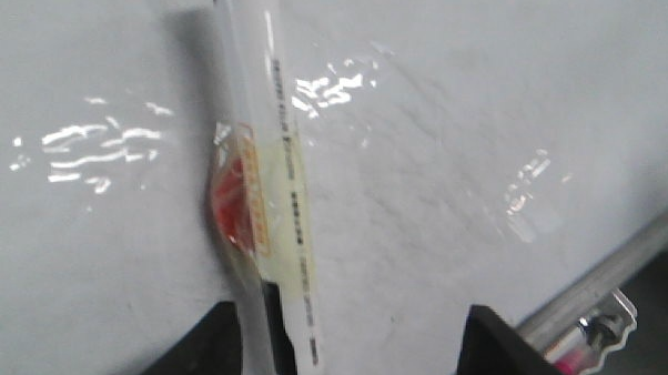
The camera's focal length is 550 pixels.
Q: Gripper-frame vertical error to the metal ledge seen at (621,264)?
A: The gripper should go 8.4 cm down.
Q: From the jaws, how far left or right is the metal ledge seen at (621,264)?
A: Close to 15.8 cm to the right.
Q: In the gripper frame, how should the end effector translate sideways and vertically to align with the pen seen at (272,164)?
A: Shift 2.0 cm to the left and 2.8 cm up.
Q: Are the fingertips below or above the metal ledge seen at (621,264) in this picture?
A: The fingertips appear below the metal ledge seen at (621,264) in the picture.
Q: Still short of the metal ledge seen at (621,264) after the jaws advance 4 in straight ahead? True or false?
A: True
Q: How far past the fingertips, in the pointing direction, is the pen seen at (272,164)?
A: Approx. 3.5 cm.
